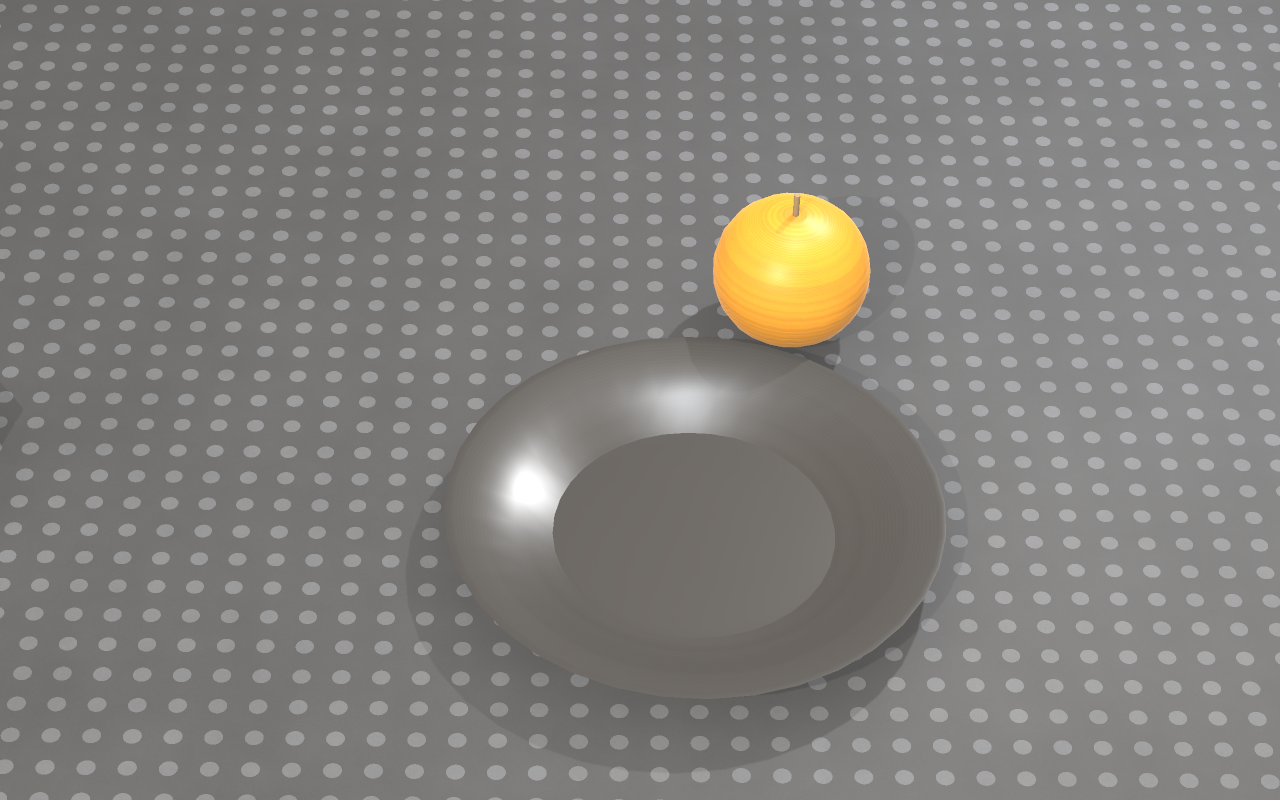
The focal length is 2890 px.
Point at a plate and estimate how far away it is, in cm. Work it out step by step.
Location: (695, 517)
Edge pixels: (445, 518), (945, 518)
Size in the image = 945 − 445 = 500 px
Actual size ≈ 18.5 cm
Depth = focal length × actual size / size in the image = 2890 × 18.5 / 500 = 106.9 cm
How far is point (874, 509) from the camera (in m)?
1.085
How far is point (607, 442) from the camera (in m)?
1.114
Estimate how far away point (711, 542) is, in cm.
107.9
